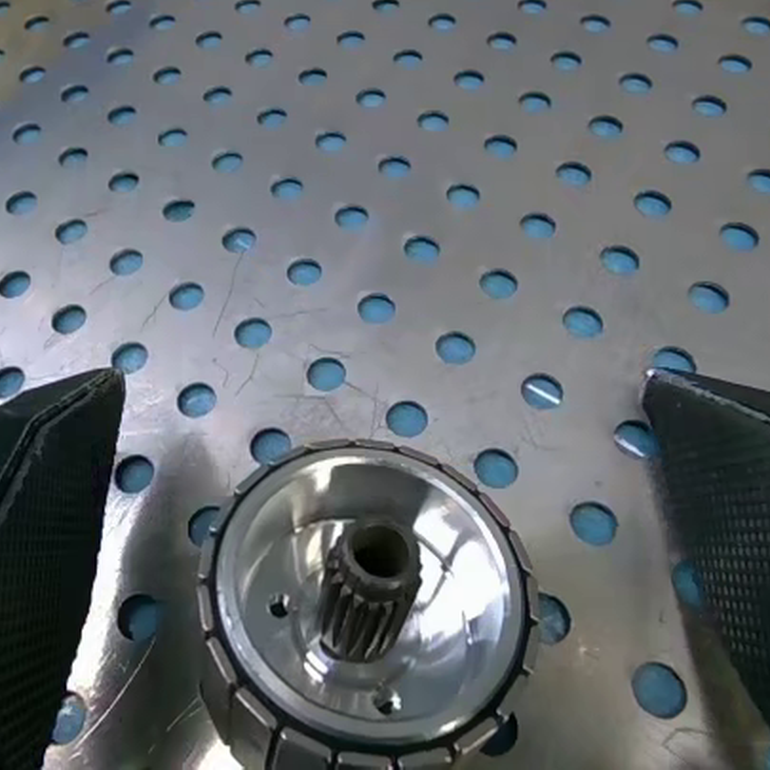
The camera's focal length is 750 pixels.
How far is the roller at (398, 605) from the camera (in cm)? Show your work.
Actual size ≈ 3.6 cm
Edges: (198, 605), (535, 605)
Size in the image = 535 - 198 = 337 px
Distance = focal length × actual size / size in the image = 750 × 3.6 / 337 = 8.0 cm
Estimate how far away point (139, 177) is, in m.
0.15
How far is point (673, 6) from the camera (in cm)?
16.7
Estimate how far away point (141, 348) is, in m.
0.13
